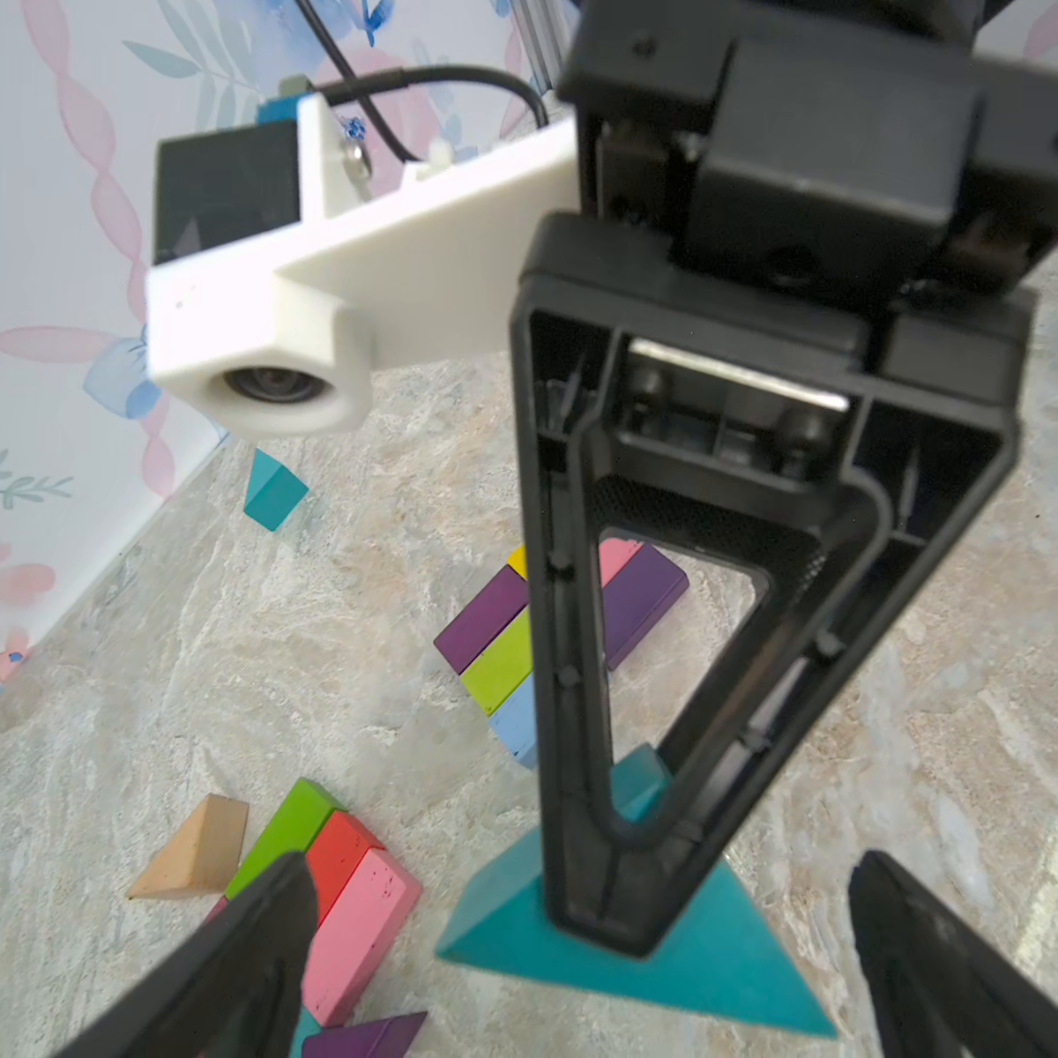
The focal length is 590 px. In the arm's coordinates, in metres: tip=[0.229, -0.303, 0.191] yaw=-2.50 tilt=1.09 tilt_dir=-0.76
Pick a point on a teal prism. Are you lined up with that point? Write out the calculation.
Teal prism: at (748, 977)
Spot straight below the gripper: (586, 873)
Offset right in the picture ≈ 0.020 m
Offset up in the picture ≈ -0.013 m
Picture right, in the arm's axes = (cos(yaw), sin(yaw)) = (cos(-2.50), sin(-2.50)) = (-0.801, -0.598)
Picture up, in the arm's axes = (-sin(yaw), cos(yaw)) = (0.598, -0.801)
Move = offset right * picture right + offset up * picture up = 0.020 * (-0.801, -0.598) + (-0.013) * (0.598, -0.801) = (-0.024, -0.002) m
New position = tip + move = (0.229, -0.303) + (-0.024, -0.002) = (0.205, -0.305) m
Length of the move = sqrt((-0.024)^2 + (-0.002)^2) = 0.024 m
Lined up (within 0.02 m)? 0.024 >= 0.02, so no
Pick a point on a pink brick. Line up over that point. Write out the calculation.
Pink brick: at (357, 927)
Spot straight below the gripper: (586, 873)
Offset right in the picture ≈ -0.164 m
Offset up in the picture ≈ 0.004 m
Picture right, in the arm's axes = (cos(yaw), sin(yaw)) = (cos(-2.50), sin(-2.50)) = (-0.801, -0.598)
Picture up, in the arm's axes = (-sin(yaw), cos(yaw)) = (0.598, -0.801)
Move = offset right * picture right + offset up * picture up = -0.164 * (-0.801, -0.598) + 0.004 * (0.598, -0.801) = (0.134, 0.095) m
New position = tip + move = (0.229, -0.303) + (0.134, 0.095) = (0.363, -0.208) m
Length of the move = sqrt(0.134^2 + 0.095^2) = 0.164 m
Lined up already (within 0.02 m)? 0.164 >= 0.02, so no
